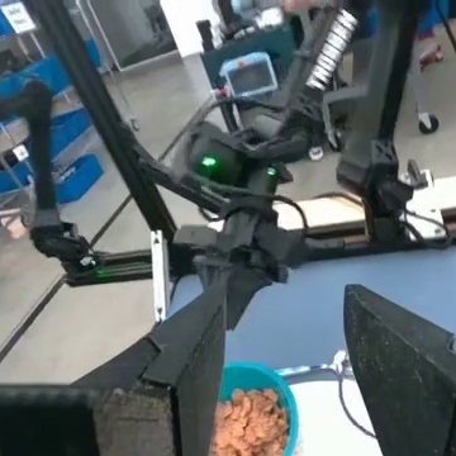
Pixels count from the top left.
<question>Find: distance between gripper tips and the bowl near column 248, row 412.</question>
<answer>approx 37 cm</answer>
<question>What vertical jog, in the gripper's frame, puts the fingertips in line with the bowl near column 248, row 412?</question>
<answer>down: 28 cm</answer>
